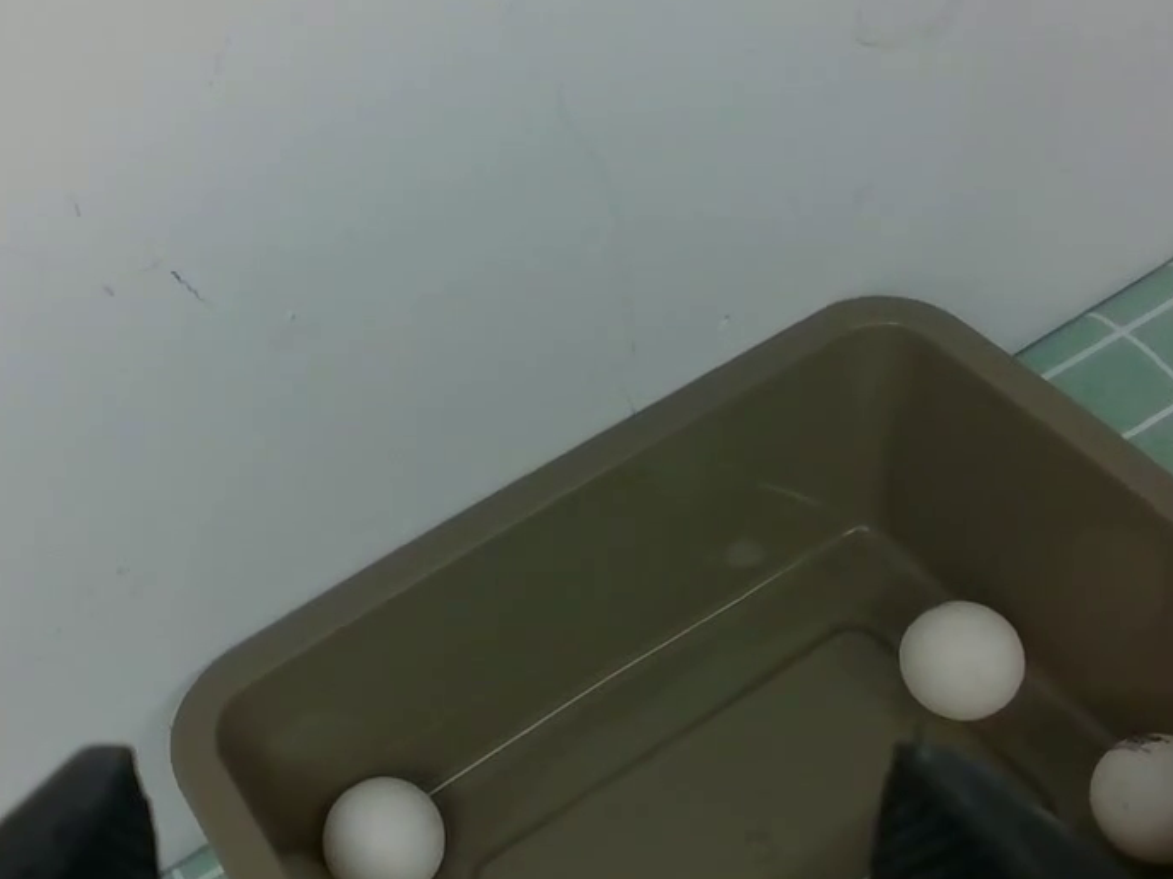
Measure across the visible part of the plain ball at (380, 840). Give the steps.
Actual size ≈ 4.1 cm
Opposite edges: (323, 840), (444, 840)
Size in pixels = 444 - 323 = 121 px
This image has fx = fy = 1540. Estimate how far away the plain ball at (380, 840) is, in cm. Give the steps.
Distance from the camera = focal length * actual size / size in pixels = 1540 * 4.1 / 121 = 52.2 cm
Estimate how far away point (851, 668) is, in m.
0.57
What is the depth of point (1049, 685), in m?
0.55
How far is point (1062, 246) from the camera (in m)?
0.62
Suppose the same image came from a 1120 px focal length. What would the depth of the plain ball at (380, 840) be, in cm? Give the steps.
Distance from the camera = focal length * actual size / size in pixels = 1120 * 4.1 / 121 = 38.0 cm
